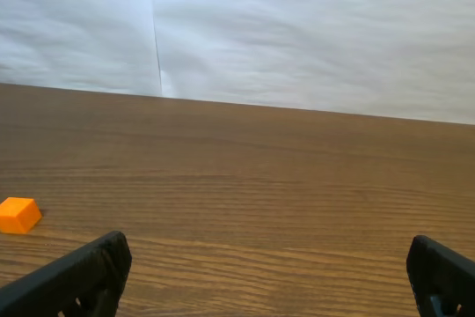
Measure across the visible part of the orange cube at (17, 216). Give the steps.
True span ≈ 4.1 cm
Edges: (3, 200), (29, 230)
Span in pixels = √((29 − 3)² + (230 − 200)²) = 40 px
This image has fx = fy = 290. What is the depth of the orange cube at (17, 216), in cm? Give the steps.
Distance = focal length × true span / span in pixels = 290 × 4.1 / 40 = 29.7 cm
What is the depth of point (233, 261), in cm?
29.5
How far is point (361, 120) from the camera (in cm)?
61.6
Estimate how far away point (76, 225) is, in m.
0.316
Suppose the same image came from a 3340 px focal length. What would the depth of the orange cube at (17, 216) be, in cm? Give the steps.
Distance = focal length × true span / span in pixels = 3340 × 4.1 / 40 = 342.3 cm
